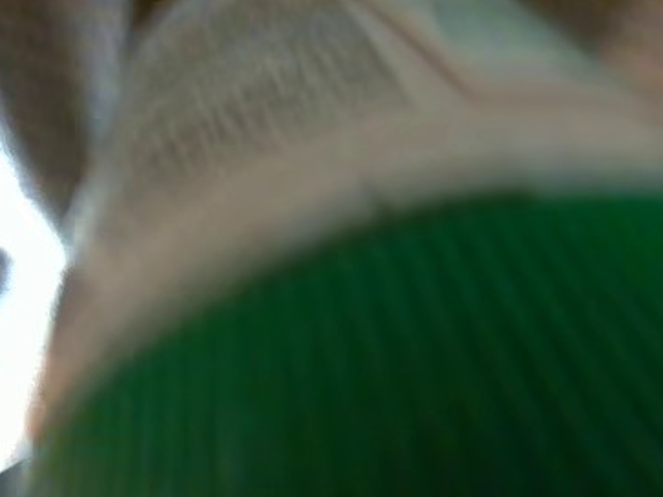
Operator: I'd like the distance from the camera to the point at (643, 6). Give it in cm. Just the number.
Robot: 9.0
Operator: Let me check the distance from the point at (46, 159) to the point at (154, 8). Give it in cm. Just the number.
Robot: 2.8
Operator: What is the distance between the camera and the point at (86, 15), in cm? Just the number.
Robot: 7.9
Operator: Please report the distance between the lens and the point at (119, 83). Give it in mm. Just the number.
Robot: 85
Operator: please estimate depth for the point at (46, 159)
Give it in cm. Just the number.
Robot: 9.0
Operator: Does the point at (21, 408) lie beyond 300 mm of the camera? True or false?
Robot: False
